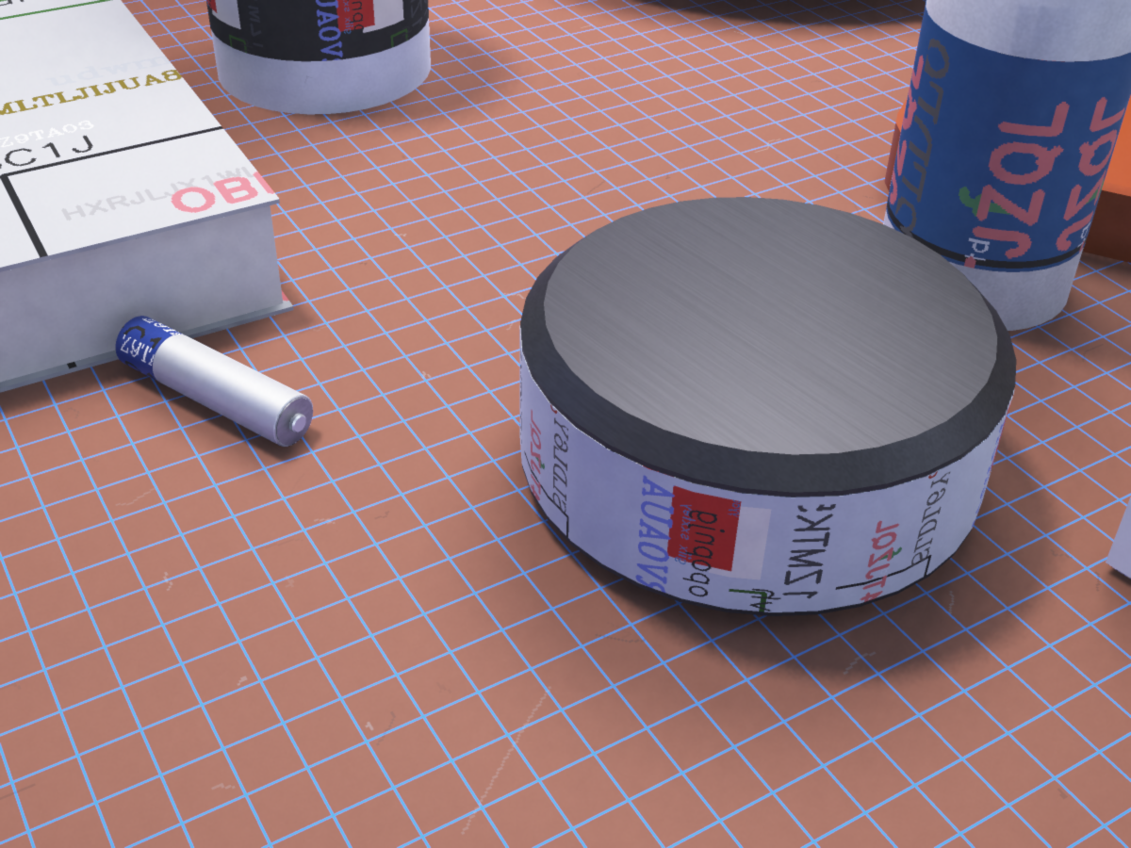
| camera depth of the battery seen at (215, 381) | 10.1 inches |
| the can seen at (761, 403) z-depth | 8.3 inches |
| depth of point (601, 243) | 9.7 inches |
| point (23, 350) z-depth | 10.5 inches |
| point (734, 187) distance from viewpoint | 13.2 inches |
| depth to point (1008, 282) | 11.1 inches |
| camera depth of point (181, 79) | 12.4 inches |
